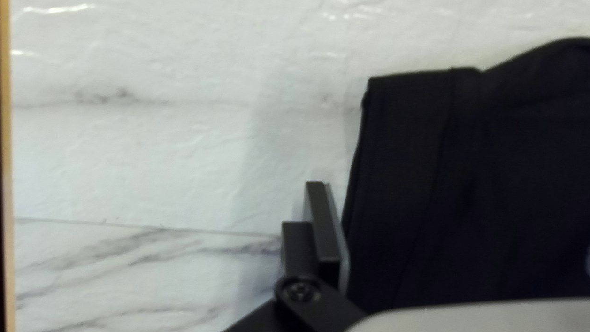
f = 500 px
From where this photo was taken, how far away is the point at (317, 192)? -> Somewhere near 134 millimeters.
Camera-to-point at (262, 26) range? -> The point at (262, 26) sits about 153 millimeters away.
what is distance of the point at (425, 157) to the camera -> Depth: 180 millimeters.
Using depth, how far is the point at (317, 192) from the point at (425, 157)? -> 61 millimeters or so.
